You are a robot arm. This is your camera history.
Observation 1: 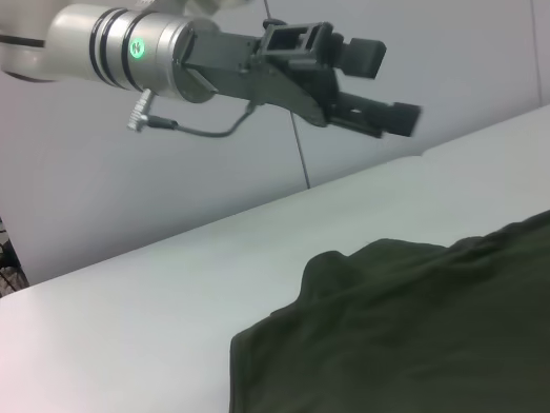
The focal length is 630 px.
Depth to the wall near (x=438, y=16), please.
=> 89.0 cm
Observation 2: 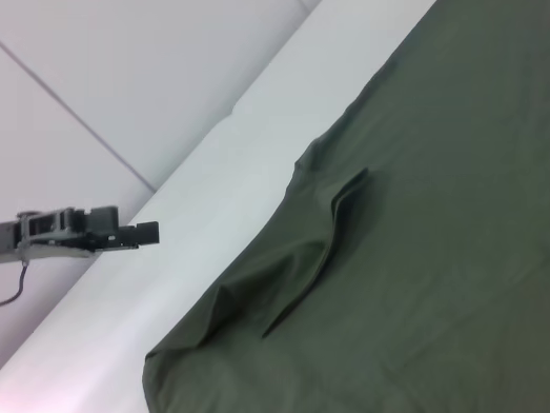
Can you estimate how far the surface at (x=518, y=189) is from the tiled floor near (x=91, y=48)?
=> 63.6 cm
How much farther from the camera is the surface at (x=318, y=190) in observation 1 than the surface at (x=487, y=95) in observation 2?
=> 33.7 cm
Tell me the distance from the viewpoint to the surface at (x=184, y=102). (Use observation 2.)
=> 95.5 cm
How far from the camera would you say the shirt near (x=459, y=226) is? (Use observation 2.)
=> 44.6 cm
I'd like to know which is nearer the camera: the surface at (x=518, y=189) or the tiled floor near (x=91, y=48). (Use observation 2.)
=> The surface at (x=518, y=189)
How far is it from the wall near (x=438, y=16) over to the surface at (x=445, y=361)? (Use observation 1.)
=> 59.2 cm
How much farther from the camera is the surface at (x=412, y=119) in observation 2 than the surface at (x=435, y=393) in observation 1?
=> 18.2 cm
